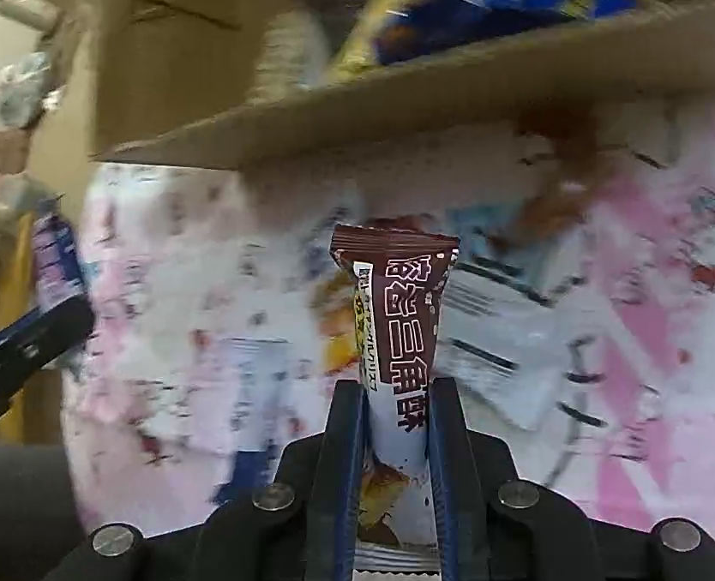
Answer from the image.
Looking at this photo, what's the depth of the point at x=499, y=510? The camera is separated from the point at x=499, y=510 by 7.5 cm.
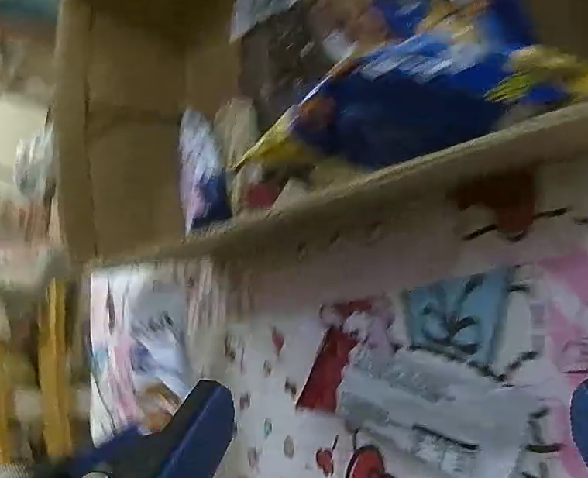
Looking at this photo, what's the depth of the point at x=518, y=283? The camera is separated from the point at x=518, y=283 by 16.7 cm.
